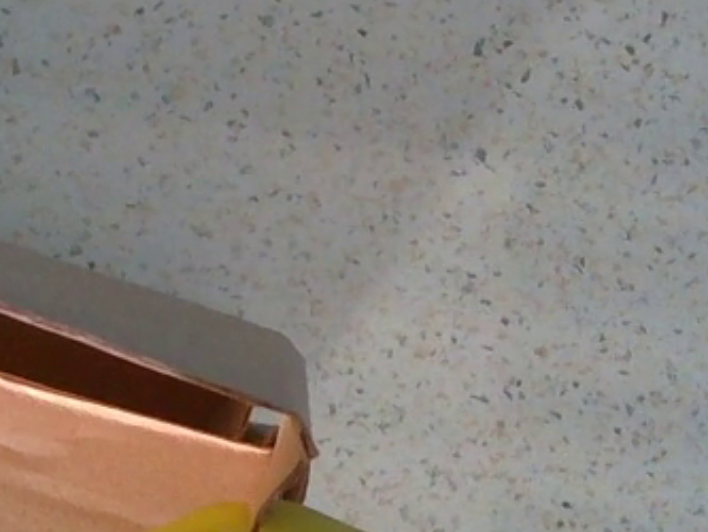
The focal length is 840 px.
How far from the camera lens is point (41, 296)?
0.103 meters

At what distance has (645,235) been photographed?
0.841 ft

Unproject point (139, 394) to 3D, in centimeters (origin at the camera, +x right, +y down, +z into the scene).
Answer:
(-2.7, 1.6, 10.4)

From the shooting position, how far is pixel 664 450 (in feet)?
0.827

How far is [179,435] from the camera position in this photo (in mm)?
102

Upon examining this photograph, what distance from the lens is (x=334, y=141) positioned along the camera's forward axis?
23.4 cm

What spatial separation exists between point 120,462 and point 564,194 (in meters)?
0.179

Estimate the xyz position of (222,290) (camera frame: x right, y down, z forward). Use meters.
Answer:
(-0.036, 0.007, 0.222)

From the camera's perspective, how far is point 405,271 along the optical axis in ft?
0.774

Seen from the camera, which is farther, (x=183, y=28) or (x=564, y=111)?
(x=564, y=111)

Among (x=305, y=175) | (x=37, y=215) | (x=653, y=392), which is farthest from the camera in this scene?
(x=653, y=392)

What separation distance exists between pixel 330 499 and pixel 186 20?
13.6cm

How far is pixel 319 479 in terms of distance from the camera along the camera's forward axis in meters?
0.225

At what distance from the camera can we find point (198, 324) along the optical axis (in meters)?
0.113

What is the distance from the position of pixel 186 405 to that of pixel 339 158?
138mm

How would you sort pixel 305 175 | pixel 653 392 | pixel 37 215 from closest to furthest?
1. pixel 37 215
2. pixel 305 175
3. pixel 653 392

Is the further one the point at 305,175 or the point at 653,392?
the point at 653,392

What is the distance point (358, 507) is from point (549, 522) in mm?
55

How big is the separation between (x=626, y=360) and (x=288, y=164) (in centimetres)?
11.2

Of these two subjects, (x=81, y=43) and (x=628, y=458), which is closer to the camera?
(x=81, y=43)

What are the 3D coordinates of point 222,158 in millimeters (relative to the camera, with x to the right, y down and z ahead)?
(-36, -29, 225)

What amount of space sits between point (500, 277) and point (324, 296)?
2.03 inches

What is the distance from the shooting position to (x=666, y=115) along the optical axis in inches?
10.30
